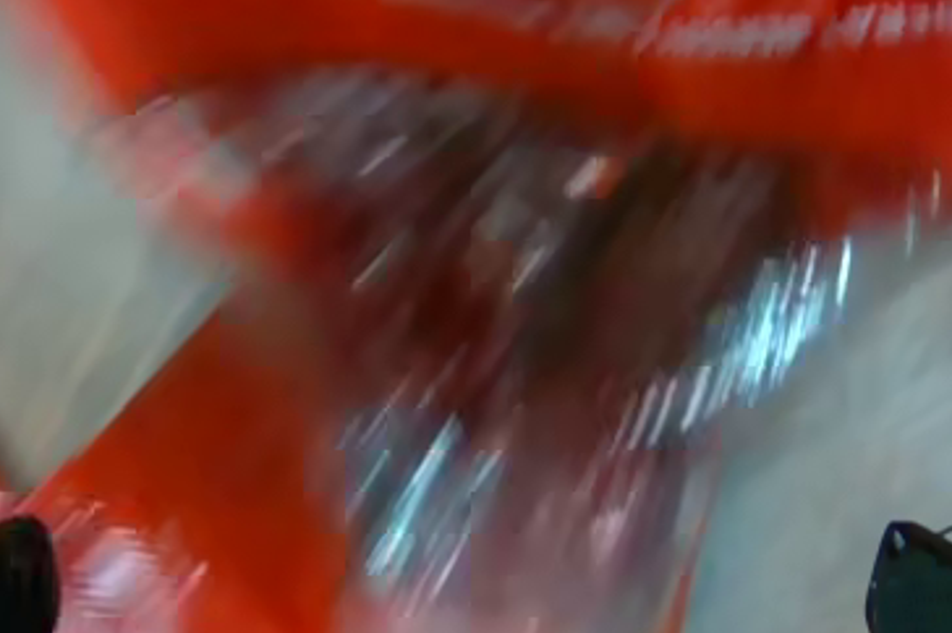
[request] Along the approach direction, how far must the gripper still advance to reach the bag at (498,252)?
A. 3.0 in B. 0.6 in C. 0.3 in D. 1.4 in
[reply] D.
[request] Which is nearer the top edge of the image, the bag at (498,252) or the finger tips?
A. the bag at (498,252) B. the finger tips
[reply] A.
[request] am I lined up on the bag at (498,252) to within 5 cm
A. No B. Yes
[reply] B.
